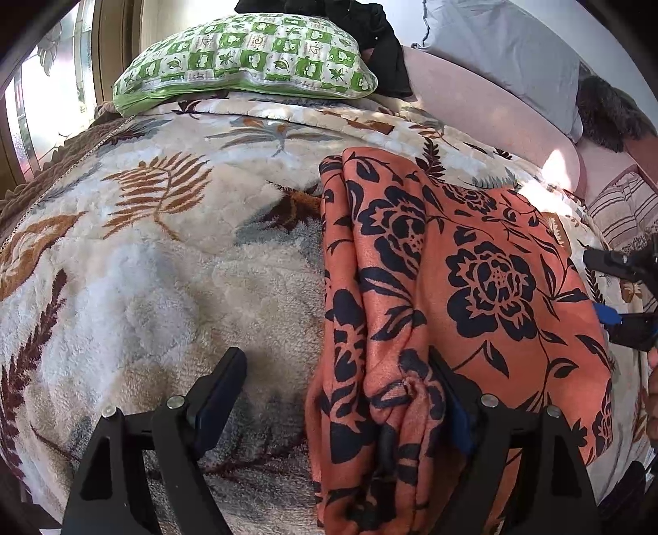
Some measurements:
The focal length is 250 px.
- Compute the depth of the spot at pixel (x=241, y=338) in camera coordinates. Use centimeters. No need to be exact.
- Depth: 12 centimeters.
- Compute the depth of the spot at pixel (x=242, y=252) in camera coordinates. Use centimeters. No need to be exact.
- Depth: 15 centimeters.
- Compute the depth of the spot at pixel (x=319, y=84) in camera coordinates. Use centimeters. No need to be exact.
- Depth: 32 centimeters.
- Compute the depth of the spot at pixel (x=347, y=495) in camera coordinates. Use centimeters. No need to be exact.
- Depth: 6 centimeters.
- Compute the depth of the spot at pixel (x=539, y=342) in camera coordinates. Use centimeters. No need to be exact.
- Depth: 10 centimeters.
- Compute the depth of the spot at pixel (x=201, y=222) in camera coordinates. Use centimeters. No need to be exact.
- Depth: 16 centimeters.
